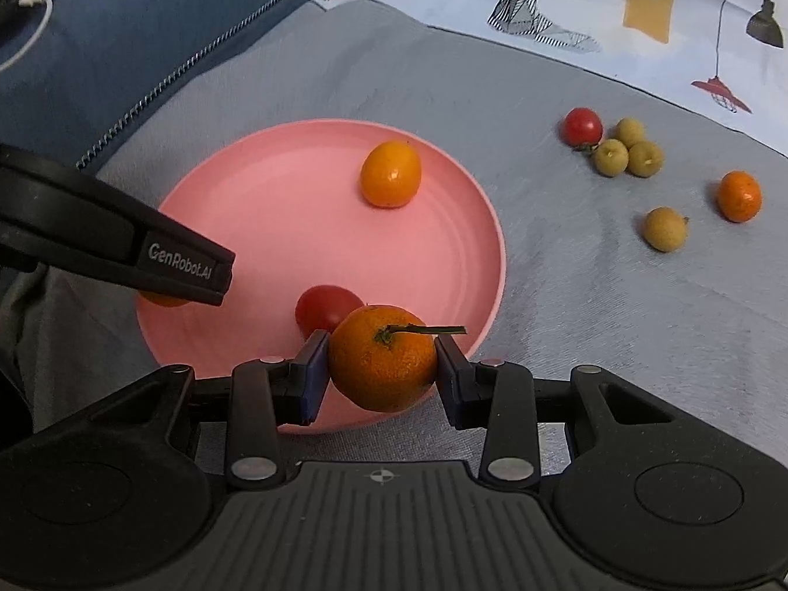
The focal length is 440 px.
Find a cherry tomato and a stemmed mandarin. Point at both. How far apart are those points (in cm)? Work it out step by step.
Cherry tomato: at (581, 127), depth ≈ 29.5 cm
Stemmed mandarin: at (382, 357), depth ≈ 12.3 cm
Gap across the image ≈ 18.9 cm
Depth gap = 29.5 - 12.3 = 17.2 cm
Distance = sqrt(gap across the image^2 + depth gap^2) = sqrt(18.9^2 + 17.2^2) = 25.6 cm
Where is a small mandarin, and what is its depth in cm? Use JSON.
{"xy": [739, 195], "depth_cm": 23.9}
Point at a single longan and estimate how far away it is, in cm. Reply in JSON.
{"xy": [665, 229], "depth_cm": 23.3}
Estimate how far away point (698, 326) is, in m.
0.21
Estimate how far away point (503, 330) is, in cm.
21.4
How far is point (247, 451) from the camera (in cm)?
6.2
